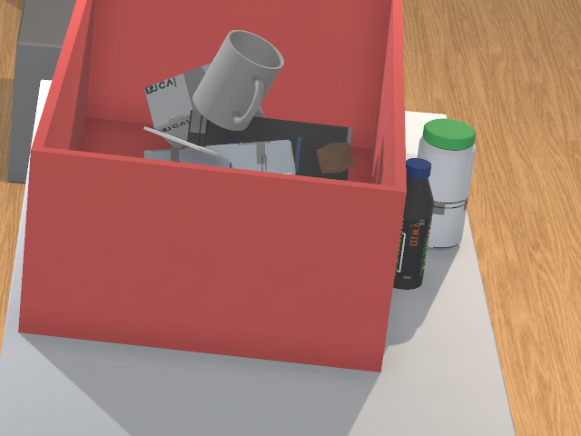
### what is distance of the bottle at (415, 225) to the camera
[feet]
9.5

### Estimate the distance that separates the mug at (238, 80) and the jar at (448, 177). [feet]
0.9

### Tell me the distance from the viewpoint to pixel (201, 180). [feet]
8.7

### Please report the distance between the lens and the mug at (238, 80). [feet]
9.8

